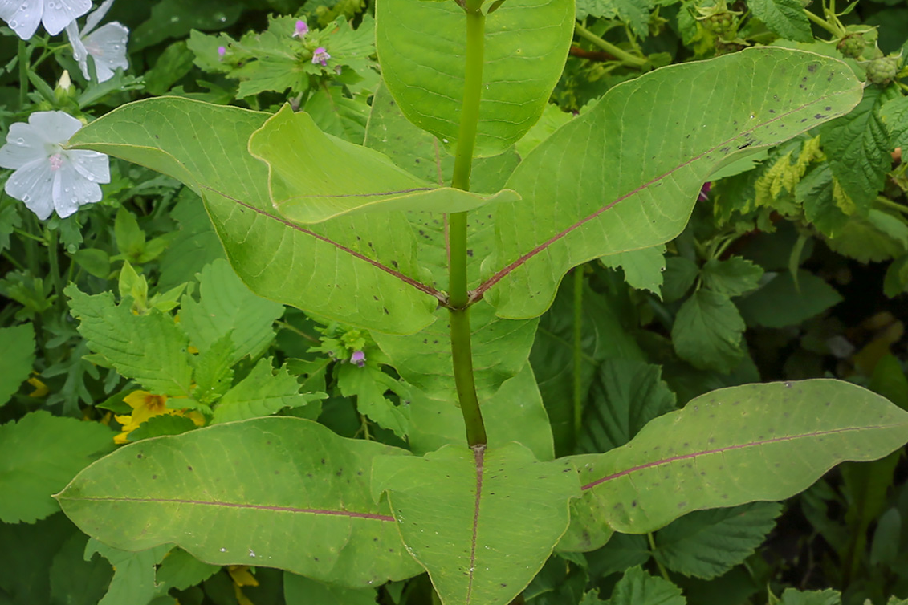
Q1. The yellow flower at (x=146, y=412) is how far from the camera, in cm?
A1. Roughly 65.6 cm.

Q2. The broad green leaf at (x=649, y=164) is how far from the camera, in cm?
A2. Roughly 50.8 cm.

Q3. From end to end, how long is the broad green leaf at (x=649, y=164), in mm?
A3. Roughly 144 mm.

